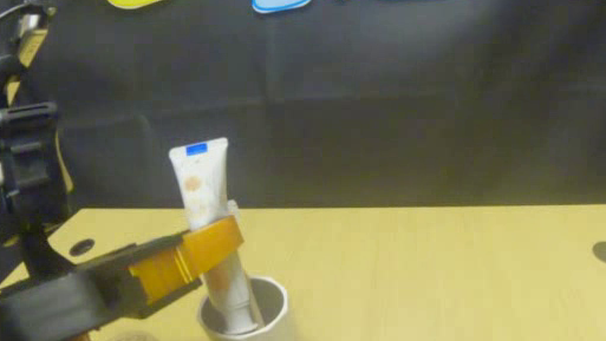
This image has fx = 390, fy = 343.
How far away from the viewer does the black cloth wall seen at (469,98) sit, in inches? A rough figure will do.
About 20 inches.

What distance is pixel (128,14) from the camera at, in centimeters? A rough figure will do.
It's about 68 centimeters away.

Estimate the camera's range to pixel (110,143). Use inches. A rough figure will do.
Roughly 32 inches from the viewpoint.

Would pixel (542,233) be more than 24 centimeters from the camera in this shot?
Yes

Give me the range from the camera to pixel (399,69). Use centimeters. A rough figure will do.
53 centimeters.

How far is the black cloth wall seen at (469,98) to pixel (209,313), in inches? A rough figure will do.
Roughly 18 inches.

